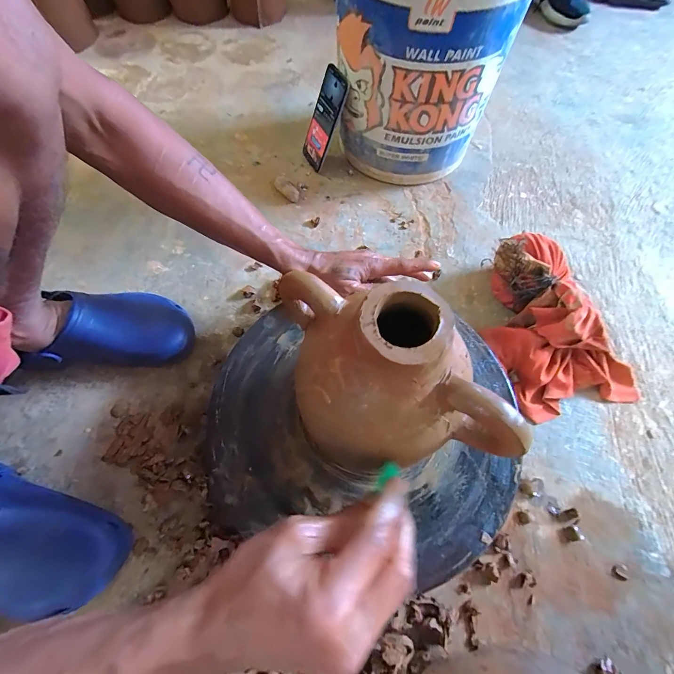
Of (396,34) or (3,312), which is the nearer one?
(3,312)

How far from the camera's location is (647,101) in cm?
77.9

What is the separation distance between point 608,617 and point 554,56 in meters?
1.149

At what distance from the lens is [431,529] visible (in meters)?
0.330

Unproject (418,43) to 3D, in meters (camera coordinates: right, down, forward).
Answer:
(0.110, -0.396, 0.453)

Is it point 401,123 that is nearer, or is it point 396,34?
point 396,34

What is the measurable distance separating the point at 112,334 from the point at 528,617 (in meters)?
0.608

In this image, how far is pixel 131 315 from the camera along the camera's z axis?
1.535 feet

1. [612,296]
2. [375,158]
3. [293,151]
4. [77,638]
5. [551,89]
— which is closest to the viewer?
[77,638]

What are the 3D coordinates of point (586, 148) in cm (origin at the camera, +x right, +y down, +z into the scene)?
(52.1, -39.3, 70.2)

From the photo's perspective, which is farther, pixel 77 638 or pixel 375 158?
pixel 375 158

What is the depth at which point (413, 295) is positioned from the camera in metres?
0.219

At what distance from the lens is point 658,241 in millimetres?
605

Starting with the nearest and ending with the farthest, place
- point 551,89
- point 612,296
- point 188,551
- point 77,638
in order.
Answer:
point 77,638 < point 188,551 < point 612,296 < point 551,89

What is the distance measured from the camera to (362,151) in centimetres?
64.1

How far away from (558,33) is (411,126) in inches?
28.17

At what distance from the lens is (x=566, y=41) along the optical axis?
86.2 centimetres

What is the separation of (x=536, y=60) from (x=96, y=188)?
1061 millimetres

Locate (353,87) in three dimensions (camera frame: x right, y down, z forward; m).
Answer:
(0.027, -0.412, 0.555)

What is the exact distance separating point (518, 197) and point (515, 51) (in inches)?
20.78

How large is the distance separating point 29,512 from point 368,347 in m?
0.416

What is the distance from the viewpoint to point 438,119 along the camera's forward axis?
542mm

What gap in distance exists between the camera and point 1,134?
0.183m
